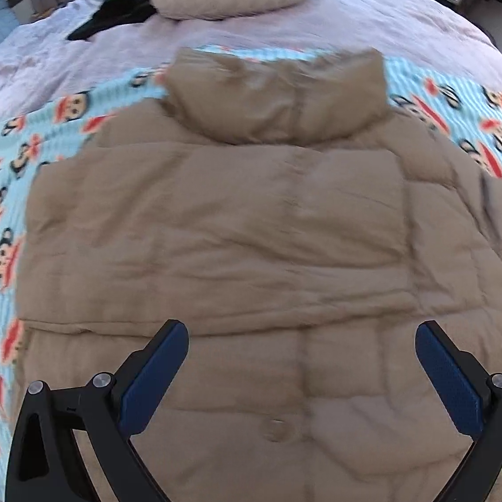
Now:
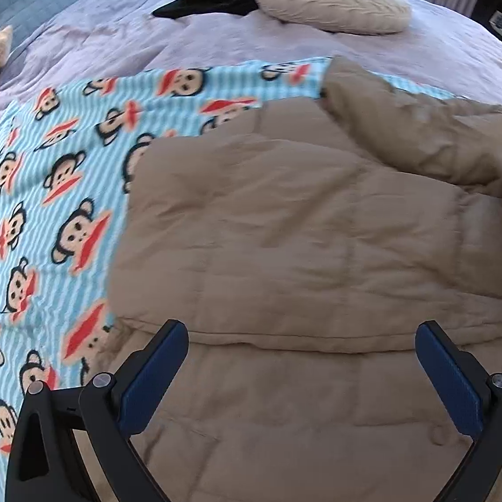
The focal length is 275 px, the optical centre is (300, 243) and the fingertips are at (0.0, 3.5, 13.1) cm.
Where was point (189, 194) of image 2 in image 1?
[53, 212]
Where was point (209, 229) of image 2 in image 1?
[65, 239]
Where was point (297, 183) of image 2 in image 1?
[120, 184]
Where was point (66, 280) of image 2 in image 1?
out of view
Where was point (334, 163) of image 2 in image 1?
[147, 157]
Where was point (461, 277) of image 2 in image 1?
[296, 248]
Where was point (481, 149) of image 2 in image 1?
[332, 99]
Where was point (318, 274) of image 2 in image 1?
[127, 264]
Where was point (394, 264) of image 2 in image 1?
[202, 244]
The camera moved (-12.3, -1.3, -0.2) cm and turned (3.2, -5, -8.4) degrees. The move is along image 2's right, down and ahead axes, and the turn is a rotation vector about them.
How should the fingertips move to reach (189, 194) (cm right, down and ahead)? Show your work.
Match in image 1: (53, 212)
Lens distortion: too large to triangulate
Estimated depth ≈ 20.1 cm
Right of the camera ≈ -8.8 cm
Down from the camera ≈ -3.8 cm
Offset = (right, down, depth) − fingertips = (-8.8, -3.8, 20.1) − (0.0, 3.5, 13.1) = (-8.8, -7.3, 7.0) cm
Would closing now pinch that exact spot? no
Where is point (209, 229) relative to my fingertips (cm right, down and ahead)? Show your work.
Match in image 1: (65, 239)
Lens distortion: too large to triangulate
Estimated depth ≈ 19.5 cm
Right of the camera ≈ -6.7 cm
Down from the camera ≈ -1.0 cm
Offset = (right, down, depth) − fingertips = (-6.7, -1.0, 19.5) − (0.0, 3.5, 13.1) = (-6.7, -4.5, 6.4) cm
Would closing now pinch that exact spot? no
